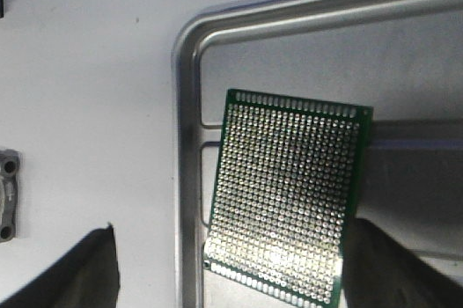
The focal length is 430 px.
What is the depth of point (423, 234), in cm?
14.6
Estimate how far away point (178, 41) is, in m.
0.190
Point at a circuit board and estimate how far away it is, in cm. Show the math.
Location: (290, 158)
Edge pixels: (266, 294), (300, 99)
Size in the image = √((300 - 266)² + (294 - 99)²) = 198 px
True size ≈ 8.0 cm
Depth = focal length · true size / size in the image = 430 · 8.0 / 198 = 17.4 cm
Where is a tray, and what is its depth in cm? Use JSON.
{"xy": [408, 44], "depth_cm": 14.8}
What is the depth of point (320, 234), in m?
0.164
